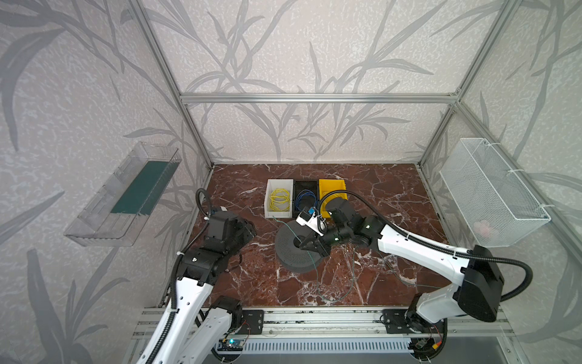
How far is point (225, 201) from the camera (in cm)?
107.8
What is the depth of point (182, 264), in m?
0.47
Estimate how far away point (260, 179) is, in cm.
117.4
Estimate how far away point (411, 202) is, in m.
1.08
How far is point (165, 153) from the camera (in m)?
0.89
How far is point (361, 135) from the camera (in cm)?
115.4
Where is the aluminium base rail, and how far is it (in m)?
(279, 322), 0.765 m
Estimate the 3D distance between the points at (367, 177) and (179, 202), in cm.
91.8
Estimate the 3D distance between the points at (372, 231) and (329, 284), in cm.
38.8
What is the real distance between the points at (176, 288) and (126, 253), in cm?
41.1
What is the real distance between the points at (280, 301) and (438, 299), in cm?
50.5
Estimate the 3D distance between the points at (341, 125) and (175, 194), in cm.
82.6
